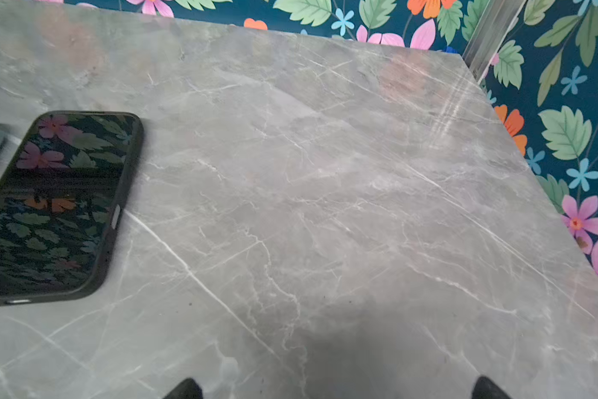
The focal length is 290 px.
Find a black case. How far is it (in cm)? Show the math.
Location: (42, 207)
Endpoints: (9, 305), (118, 112)
Size in the image = sqrt((118 - 9)**2 + (305 - 112)**2) = 222 px
True size ~ 14.8 cm
Distance from the camera = focal length * true size / size in the image = 290 * 14.8 / 222 = 19.3 cm
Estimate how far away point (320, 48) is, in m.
0.37
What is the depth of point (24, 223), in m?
0.18
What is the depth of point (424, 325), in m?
0.19
